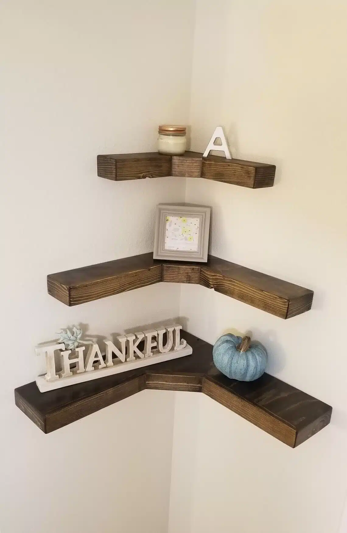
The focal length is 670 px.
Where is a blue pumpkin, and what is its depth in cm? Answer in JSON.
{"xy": [239, 357], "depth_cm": 136.1}
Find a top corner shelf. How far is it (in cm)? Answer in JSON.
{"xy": [185, 169], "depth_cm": 135.3}
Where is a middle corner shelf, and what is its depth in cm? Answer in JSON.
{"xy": [181, 271], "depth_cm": 139.3}
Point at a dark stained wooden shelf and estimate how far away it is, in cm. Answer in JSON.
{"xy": [191, 376], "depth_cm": 141.9}
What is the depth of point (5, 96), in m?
1.171
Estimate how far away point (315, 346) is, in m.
1.306
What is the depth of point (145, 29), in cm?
131.3
